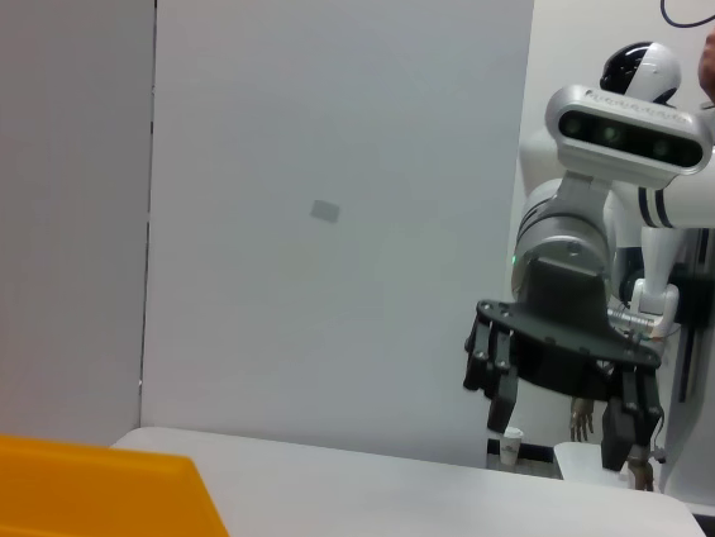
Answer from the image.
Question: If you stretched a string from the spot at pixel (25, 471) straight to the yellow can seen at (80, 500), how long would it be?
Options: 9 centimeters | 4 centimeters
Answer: 4 centimeters

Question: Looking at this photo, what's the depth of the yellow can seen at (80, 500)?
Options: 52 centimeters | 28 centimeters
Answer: 52 centimeters

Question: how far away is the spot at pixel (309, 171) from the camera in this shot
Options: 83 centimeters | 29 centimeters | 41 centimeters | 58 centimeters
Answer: 83 centimeters

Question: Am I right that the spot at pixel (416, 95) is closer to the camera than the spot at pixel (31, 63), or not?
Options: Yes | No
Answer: No

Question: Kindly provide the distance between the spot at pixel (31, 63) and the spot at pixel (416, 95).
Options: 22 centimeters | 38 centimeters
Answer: 38 centimeters

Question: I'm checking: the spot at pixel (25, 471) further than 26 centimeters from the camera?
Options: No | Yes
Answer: Yes

